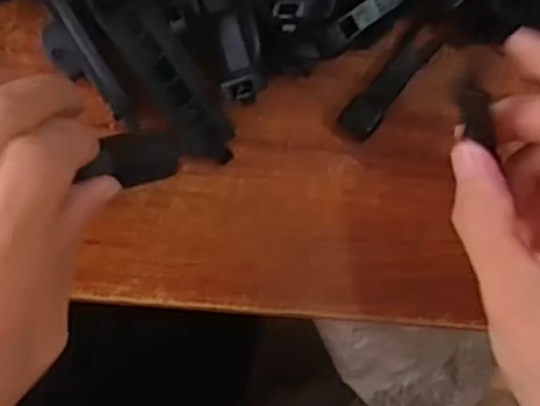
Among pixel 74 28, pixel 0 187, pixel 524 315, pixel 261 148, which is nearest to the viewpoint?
pixel 0 187

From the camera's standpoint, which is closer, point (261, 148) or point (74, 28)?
point (74, 28)

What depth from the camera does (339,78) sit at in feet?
0.92

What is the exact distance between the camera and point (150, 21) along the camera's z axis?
243mm

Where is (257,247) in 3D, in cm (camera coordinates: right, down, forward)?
(-0.5, 1.7, 26.8)

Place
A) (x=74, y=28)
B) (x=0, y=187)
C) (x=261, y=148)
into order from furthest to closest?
(x=261, y=148) → (x=74, y=28) → (x=0, y=187)

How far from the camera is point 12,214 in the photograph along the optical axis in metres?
0.18

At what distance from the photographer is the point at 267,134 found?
0.27 metres

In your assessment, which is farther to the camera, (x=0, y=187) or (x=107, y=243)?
(x=107, y=243)

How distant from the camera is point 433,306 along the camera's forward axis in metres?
0.27

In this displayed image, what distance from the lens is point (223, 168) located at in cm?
27.0

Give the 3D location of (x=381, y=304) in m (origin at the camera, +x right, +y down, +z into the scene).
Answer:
(0.043, 0.039, 0.271)

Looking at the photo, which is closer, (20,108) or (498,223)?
(20,108)

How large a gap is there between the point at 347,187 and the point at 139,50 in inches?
3.64

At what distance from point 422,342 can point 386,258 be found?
5.10 inches

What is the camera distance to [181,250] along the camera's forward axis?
26.3 cm

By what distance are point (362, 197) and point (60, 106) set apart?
11.8 cm

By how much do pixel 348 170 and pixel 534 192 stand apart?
0.225ft

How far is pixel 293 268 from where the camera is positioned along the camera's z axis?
269 millimetres

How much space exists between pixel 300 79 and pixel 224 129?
0.04 meters

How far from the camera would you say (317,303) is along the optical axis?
0.880ft

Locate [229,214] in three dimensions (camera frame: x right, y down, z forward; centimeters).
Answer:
(-1.5, 0.4, 26.8)

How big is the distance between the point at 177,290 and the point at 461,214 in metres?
0.10
